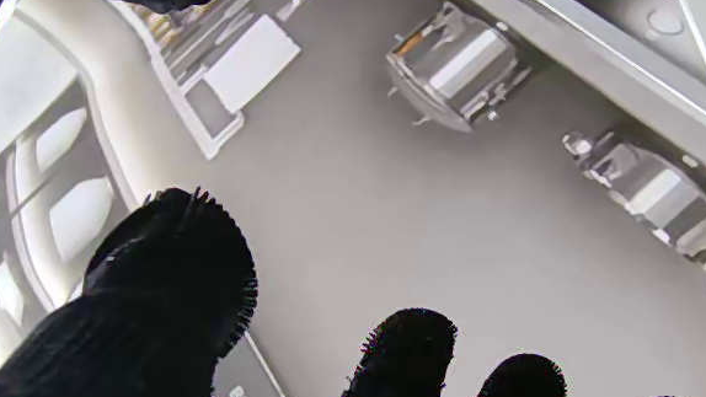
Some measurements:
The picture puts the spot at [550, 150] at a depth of 50.3 centimetres.
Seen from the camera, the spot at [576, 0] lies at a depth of 56.3 centimetres.
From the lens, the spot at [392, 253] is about 53.8 centimetres away.
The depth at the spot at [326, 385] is 51.9 centimetres.
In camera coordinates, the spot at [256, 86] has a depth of 71.9 centimetres.
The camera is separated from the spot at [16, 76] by 101.0 centimetres.
